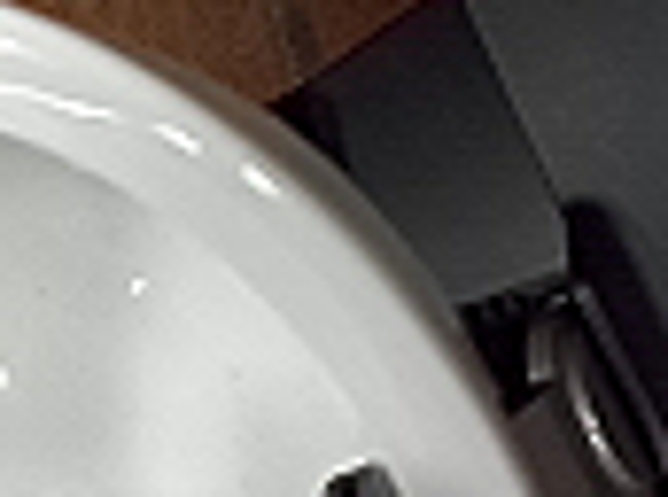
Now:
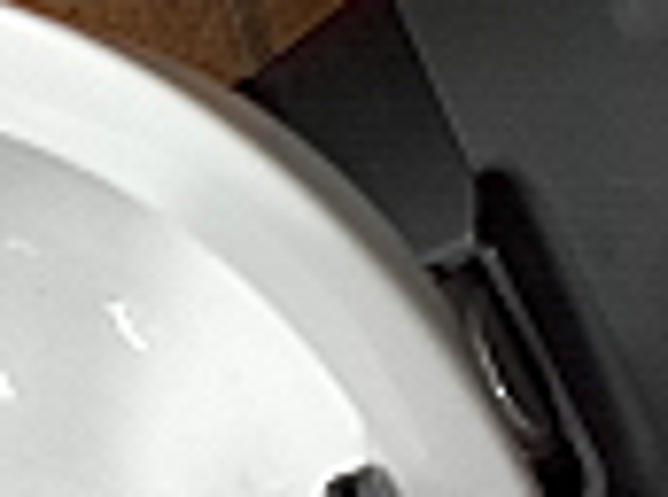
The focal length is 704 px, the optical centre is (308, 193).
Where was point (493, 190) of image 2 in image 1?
[583, 224]
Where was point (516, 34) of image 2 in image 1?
[611, 54]
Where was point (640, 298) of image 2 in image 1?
out of view
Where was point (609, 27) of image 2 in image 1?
out of view
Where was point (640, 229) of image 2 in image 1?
out of view
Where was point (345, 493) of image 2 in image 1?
on the gripper
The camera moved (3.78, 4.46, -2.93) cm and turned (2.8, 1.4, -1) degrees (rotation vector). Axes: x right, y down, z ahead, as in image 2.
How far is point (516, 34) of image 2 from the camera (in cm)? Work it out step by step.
Match in image 1: (611, 54)
Lens distortion: small
With the camera's turn undone = (611, 54) rotated by (-2.8, -1.4, 1) degrees = (590, 96)
Disparity in x = 590 - 516 = 74 px
Pixels from centre = 590 - 308 = 282 px
Depth = (focal length * move right - pixels from centre * move ahead) / disparity = (704 * 3.78 - 282 * (-2.93)) / 74 = (2661.12 - (-826.26)) / 74 = 3487.38 / 74 = 47.1 cm
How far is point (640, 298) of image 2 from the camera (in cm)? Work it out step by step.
Match in image 1: out of view, so can't triangulate
Depth: about 42.1 cm
